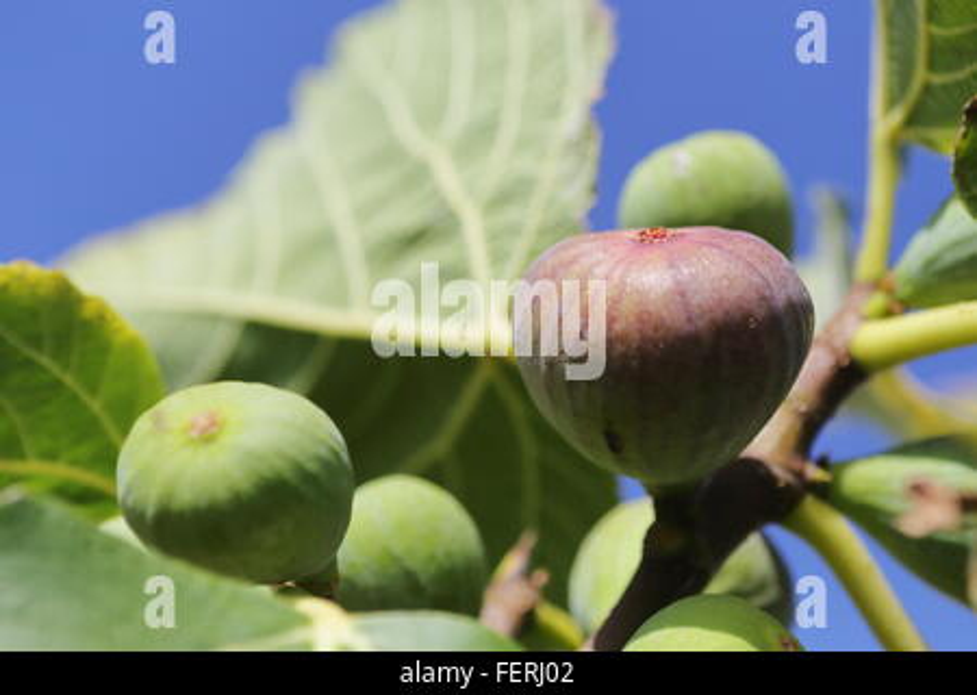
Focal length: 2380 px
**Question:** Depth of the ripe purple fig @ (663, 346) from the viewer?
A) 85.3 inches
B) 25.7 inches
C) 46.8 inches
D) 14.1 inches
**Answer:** D)

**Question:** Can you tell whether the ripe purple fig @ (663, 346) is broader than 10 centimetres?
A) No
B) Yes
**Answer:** A)

